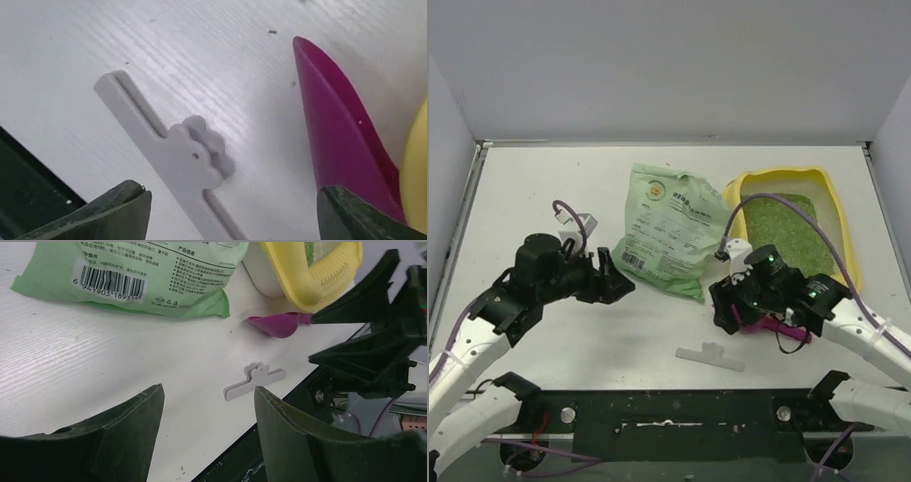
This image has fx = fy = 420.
Right now, the magenta scoop located at (339, 139) is 6.8 cm from the gripper tips.
